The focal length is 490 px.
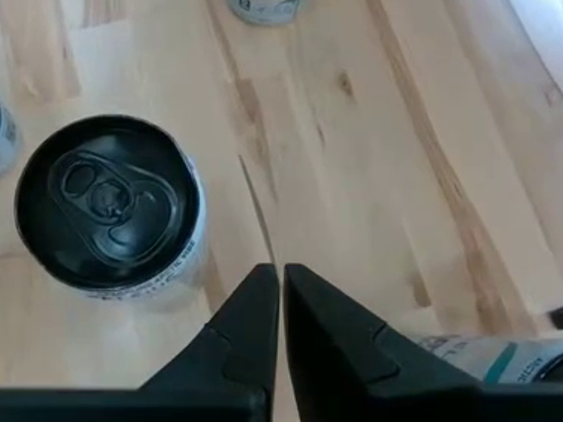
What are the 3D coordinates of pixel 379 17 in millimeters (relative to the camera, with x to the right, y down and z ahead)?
(69, -138, 351)

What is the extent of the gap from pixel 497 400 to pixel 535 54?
384 millimetres

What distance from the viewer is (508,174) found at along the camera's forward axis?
1.100ft

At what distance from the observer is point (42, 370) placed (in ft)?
0.879

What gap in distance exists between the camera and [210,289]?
29.2 cm

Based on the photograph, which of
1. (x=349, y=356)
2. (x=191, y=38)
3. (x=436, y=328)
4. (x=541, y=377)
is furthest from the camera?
(x=191, y=38)

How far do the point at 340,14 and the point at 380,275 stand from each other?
0.605 ft

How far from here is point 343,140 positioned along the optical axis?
0.326 m

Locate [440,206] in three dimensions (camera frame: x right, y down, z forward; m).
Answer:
(0.102, -0.003, 0.324)

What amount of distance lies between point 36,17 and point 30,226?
243mm

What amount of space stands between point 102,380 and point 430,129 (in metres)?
0.259

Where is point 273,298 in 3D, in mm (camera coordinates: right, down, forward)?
(-1, 15, 86)

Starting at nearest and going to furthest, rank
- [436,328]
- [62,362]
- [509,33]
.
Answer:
[62,362] < [436,328] < [509,33]

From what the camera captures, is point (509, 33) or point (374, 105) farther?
point (509, 33)

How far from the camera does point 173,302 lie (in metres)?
0.287

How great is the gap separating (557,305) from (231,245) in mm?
207

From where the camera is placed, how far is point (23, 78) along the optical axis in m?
0.306

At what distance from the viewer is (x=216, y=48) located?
0.329 m

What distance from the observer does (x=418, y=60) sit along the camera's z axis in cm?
34.7

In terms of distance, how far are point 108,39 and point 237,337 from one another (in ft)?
0.998

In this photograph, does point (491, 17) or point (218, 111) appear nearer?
point (218, 111)

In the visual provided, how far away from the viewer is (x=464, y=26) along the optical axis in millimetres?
359

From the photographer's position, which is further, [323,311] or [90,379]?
[90,379]
